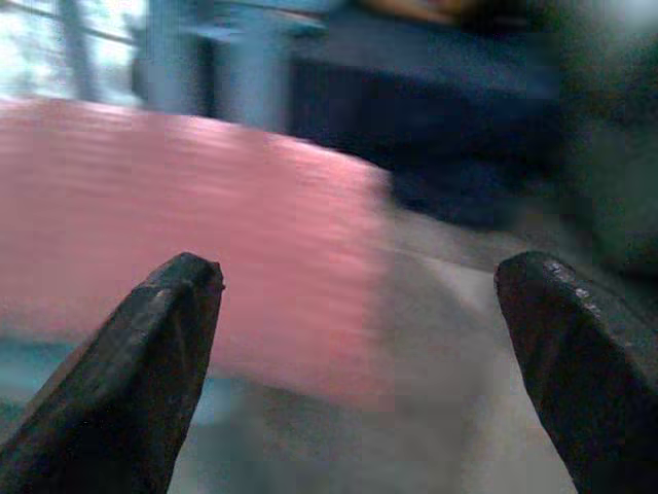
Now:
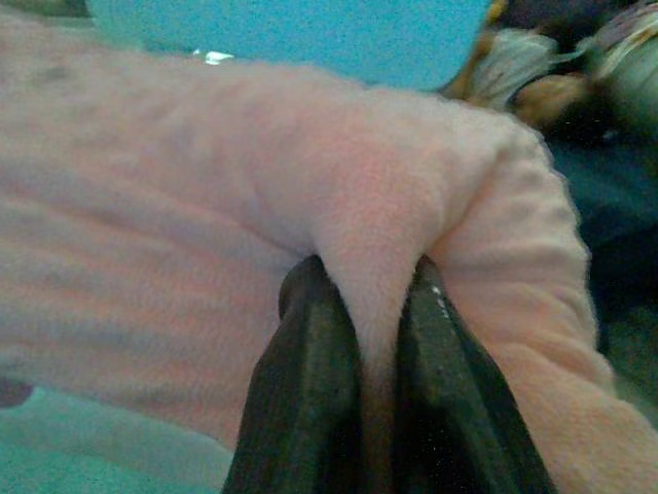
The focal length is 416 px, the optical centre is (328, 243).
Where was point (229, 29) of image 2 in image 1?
out of view
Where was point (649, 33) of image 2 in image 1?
out of view
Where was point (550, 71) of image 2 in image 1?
out of view
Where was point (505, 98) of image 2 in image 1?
out of view
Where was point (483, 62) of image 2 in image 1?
out of view
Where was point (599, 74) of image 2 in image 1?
out of view
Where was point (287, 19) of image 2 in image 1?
out of view
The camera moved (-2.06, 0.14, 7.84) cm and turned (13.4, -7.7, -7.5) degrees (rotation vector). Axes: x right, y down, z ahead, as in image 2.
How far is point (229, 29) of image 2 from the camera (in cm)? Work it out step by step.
Match in image 1: out of view, so can't triangulate
Estimated depth ≈ 33.4 cm
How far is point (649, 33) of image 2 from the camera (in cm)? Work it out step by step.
Match in image 1: out of view, so can't triangulate
Estimated depth ≈ 103.9 cm
